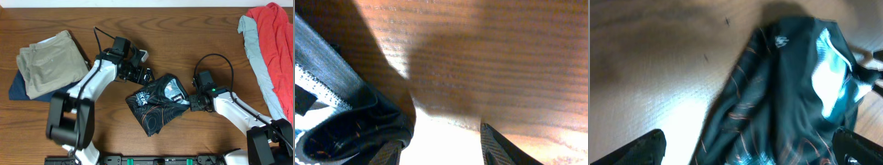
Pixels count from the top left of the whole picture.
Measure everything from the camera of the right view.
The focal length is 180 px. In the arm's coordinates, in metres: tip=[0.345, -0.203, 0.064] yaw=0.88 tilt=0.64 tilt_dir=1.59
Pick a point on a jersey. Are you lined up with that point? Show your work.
Jersey: pixel (786, 96)
Spot straight below the gripper: (707, 107)
Error right in the picture ≈ 0.054 m
Error up in the picture ≈ 0.013 m
Picture right, in the arm's axes = (cos(yaw), sin(yaw)) = (cos(0.88), sin(0.88)) = (0.637, 0.771)
Picture up, in the arm's axes = (-sin(yaw), cos(yaw)) = (-0.771, 0.637)
Move = error right × picture right + error up × picture up = 0.054 × (0.637, 0.771) + 0.013 × (-0.771, 0.637) = (0.024, 0.050) m
New position = tip + move = (0.345, -0.203) + (0.024, 0.050) = (0.369, -0.153) m
Distance to move = √(0.024² + 0.050²) = 0.055 m
Lined up (within 0.02 m)? 0.055 ≥ 0.02, so no
